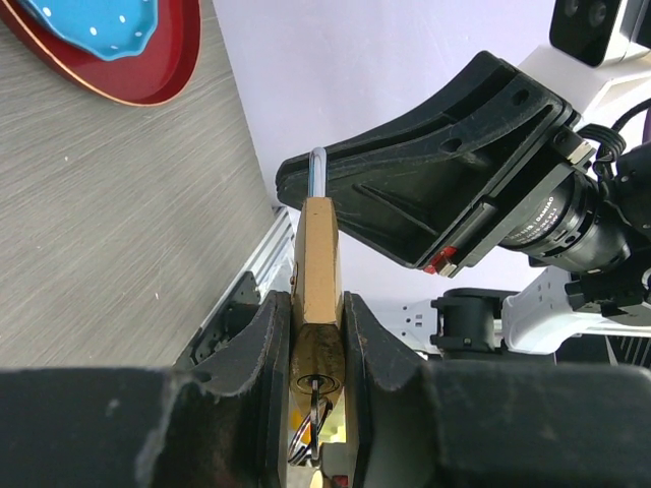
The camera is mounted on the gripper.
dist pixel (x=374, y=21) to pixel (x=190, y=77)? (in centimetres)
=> Approximately 30.4 cm.
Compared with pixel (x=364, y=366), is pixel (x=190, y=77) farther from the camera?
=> Yes.
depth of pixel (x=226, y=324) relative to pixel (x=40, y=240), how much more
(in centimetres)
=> I'd say 26.9 cm.
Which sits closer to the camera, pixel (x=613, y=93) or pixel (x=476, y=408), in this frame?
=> Pixel (x=476, y=408), it seems.
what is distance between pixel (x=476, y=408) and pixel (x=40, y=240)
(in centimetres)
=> Straight line: 43.5 cm.
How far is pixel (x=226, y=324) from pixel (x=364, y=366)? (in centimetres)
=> 58.7 cm
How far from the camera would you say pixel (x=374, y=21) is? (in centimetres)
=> Approximately 62.8 cm.
